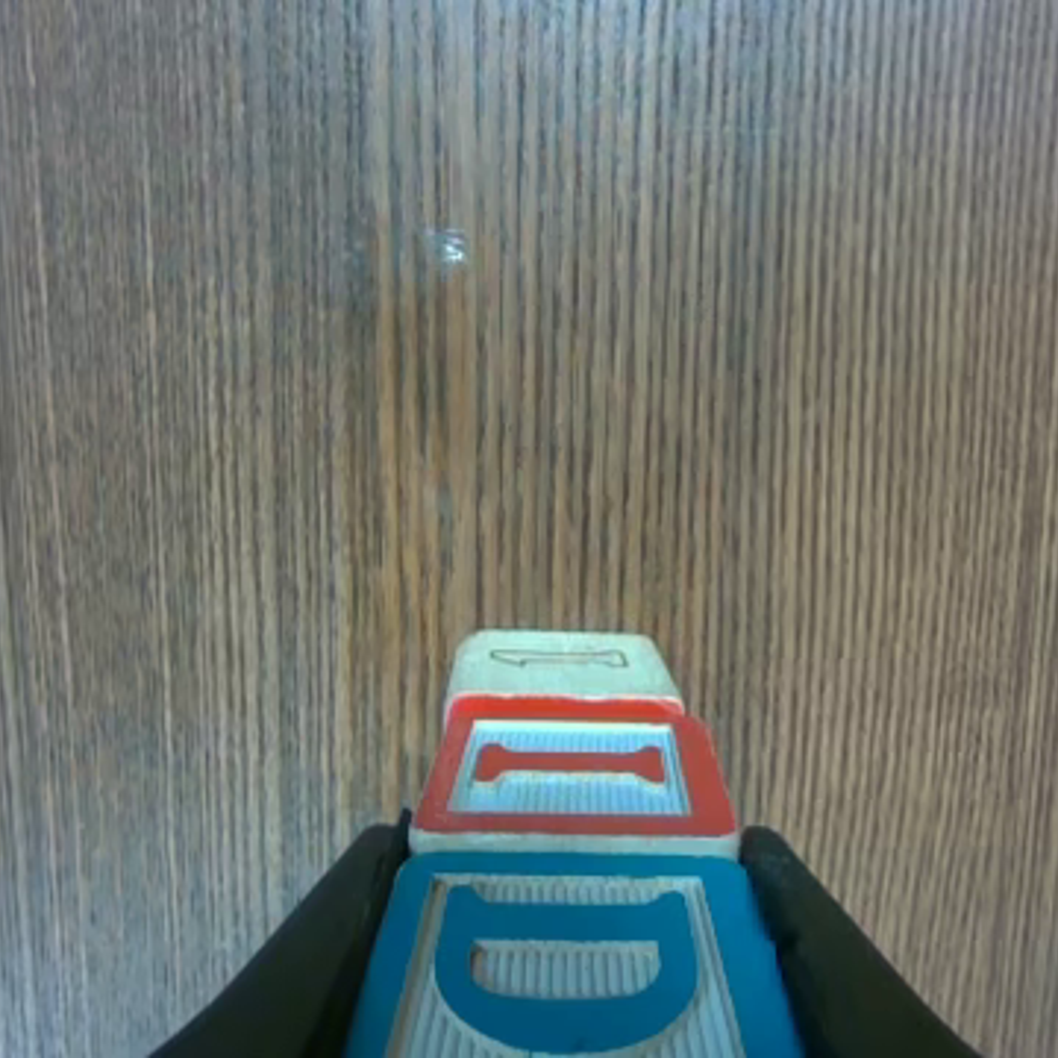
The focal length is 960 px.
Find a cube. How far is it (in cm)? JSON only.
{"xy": [559, 953], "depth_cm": 7.2}
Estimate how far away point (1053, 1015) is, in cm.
16.4
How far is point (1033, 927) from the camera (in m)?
0.161
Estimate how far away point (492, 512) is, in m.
0.142
